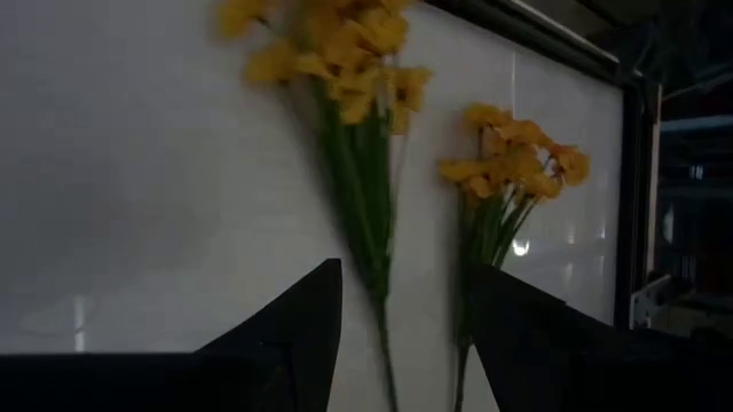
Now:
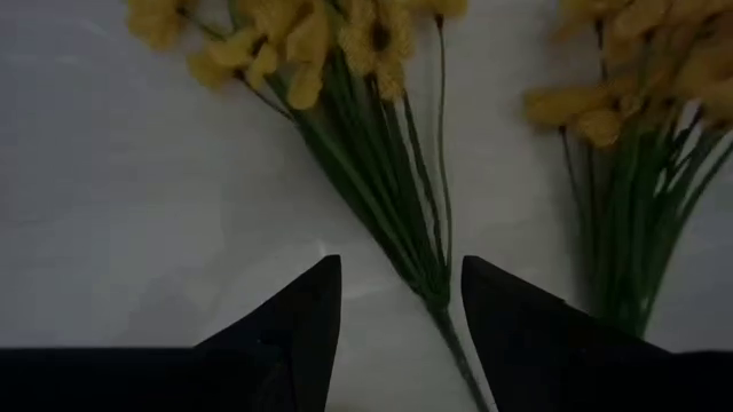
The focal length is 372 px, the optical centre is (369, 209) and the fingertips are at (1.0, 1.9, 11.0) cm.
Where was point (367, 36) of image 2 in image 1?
[395, 90]
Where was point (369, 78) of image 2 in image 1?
[384, 117]
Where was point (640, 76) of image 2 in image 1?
[502, 162]
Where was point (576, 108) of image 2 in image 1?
[469, 173]
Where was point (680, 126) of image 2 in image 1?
[506, 196]
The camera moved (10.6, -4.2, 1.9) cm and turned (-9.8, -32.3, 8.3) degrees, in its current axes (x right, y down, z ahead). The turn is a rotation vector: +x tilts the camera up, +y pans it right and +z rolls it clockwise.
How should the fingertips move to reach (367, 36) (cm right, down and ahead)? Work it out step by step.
Same point in image 1: (395, 90)
Lens distortion: small
Corrected for the turn = (395, 90) rotated by (9.8, 32.3, -8.3) degrees = (624, -47)
Parallax in x = 624 − 367 = 257 px
Pixels from centre = 624 − 369 = 255 px
Depth = (focal length × move right − pixels from centre × move ahead) ÷ parallax = (372 × 10.6 − 255 × 1.9) ÷ 257 = (3943.2 − 484.5) ÷ 257 = 3458.7 ÷ 257 = 13.5 cm
Right of the camera = (x − centre x) × depth ÷ focal length = (367 − 369) × 13.5 ÷ 372 = -0.1 cm
Down from the camera = (y − centre y) × depth ÷ focal length = (36 − 209) × 13.5 ÷ 372 = -6.3 cm
From the fingertips = (right, down, depth) − fingertips = (-0.1, -6.3, 13.5) − (1.0, 1.9, 11.0) = (-1.1, -8.2, 2.5) cm
Between the fingers? no
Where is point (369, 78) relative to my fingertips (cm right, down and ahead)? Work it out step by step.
Same point in image 1: (384, 117)
Lens distortion: small
Corrected for the turn = (384, 117) rotated by (9.8, 32.3, -8.3) degrees = (610, -3)
Parallax in x = 610 − 369 = 241 px
Pixels from centre = 610 − 369 = 241 px
Depth = (focal length × move right − pixels from centre × move ahead) ÷ parallax = (372 × 10.6 − 241 × 1.9) ÷ 241 = (3943.2 − 457.9) ÷ 241 = 3485.3 ÷ 241 = 14.5 cm
Right of the camera = (x − centre x) × depth ÷ focal length = (369 − 369) × 14.5 ÷ 372 = 0.0 cm
Down from the camera = (y − centre y) × depth ÷ focal length = (78 − 209) × 14.5 ÷ 372 = -5.1 cm
From the fingertips = (right, down, depth) − fingertips = (0.0, -5.1, 14.5) − (1.0, 1.9, 11.0) = (-1.0, -7.0, 3.5) cm
Between the fingers? no
